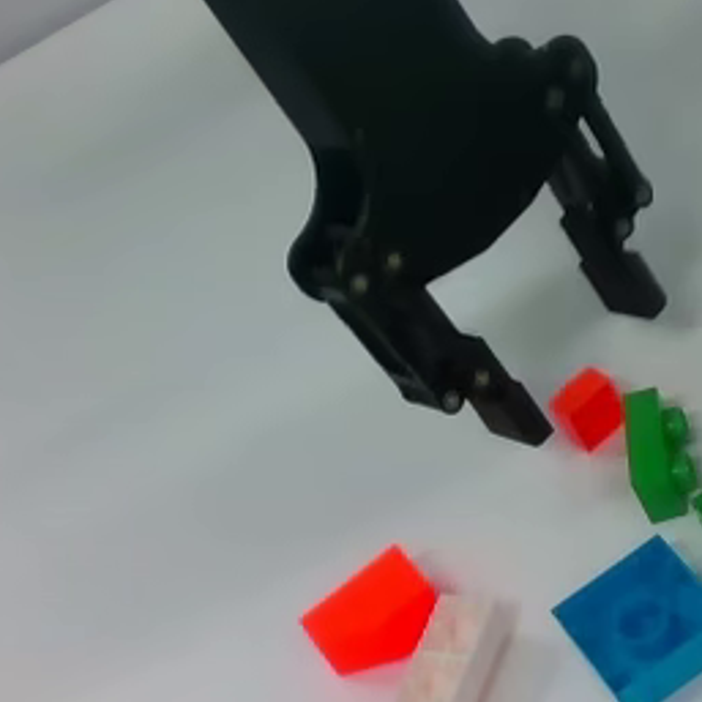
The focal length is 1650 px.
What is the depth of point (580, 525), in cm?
42.1
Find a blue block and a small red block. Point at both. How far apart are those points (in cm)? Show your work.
Blue block: pixel (648, 626), depth ≈ 37.7 cm
Small red block: pixel (370, 621), depth ≈ 40.9 cm
Offset across the image ≈ 6.4 cm
Depth offset = 40.9 - 37.7 = 3.2 cm
Straight-line distance = sqrt(offset across the image^2 + depth offset^2) = sqrt(6.4^2 + 3.2^2) = 7.2 cm
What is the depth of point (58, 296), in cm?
61.6
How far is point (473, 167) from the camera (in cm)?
37.7
